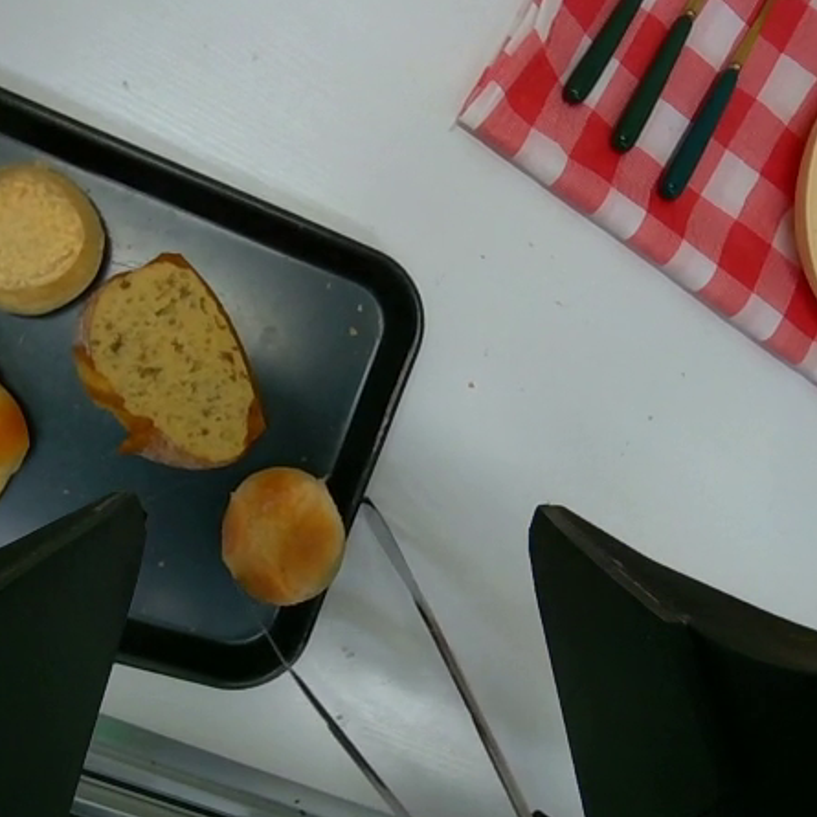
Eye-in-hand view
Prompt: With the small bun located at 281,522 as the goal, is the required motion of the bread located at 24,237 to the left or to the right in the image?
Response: Right

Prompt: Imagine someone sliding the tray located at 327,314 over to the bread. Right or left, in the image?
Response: Left

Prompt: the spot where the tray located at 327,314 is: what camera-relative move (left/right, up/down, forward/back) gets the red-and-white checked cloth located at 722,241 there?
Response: Left: 229 millimeters, then down: 50 millimeters, then back: 36 millimeters

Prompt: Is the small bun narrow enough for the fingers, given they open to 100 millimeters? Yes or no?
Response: Yes

